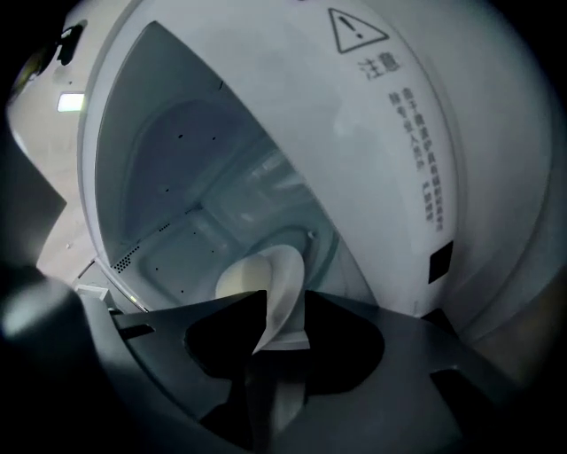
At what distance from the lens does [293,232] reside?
0.228 metres

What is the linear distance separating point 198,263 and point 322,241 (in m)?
0.268

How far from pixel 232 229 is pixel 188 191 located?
0.161 meters

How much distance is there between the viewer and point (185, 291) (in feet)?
0.669

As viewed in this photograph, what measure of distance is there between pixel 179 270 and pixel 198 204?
6.74 inches

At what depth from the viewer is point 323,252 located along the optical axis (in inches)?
5.49

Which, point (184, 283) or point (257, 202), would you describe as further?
point (257, 202)

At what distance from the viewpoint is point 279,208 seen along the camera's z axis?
1.049 feet

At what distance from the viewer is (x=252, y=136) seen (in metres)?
0.206

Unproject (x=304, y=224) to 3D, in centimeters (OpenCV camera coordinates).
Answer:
(3.2, -0.1, 22.2)

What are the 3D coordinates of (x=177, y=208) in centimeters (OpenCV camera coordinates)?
(-22.7, -3.5, 23.5)

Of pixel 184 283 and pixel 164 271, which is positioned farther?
pixel 184 283

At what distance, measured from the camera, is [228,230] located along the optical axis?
14.17 inches

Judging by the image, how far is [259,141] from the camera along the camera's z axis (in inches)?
9.25

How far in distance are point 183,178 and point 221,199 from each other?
139 millimetres

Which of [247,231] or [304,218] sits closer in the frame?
[304,218]

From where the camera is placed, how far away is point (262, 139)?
0.234 meters

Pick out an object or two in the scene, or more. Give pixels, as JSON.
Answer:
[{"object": "plate", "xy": [266, 276]}, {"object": "warning label", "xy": [358, 31]}]
